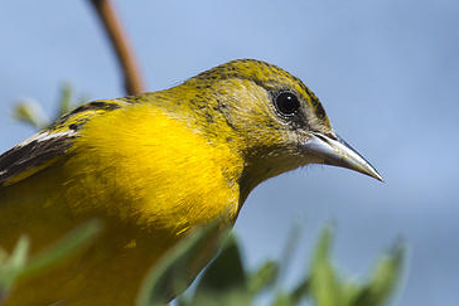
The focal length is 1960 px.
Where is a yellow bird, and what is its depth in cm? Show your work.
Location: (133, 199)
Endpoints: (4, 301), (295, 78)
Size in the image = sqrt((295 - 4)^2 + (301 - 78)^2) = 367 px
Physical size ≈ 7.7 cm
Depth = focal length * physical size / size in the image = 1960 * 7.7 / 367 = 41.1 cm
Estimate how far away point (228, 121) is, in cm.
45.9
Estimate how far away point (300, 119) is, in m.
0.48
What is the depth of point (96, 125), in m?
0.42
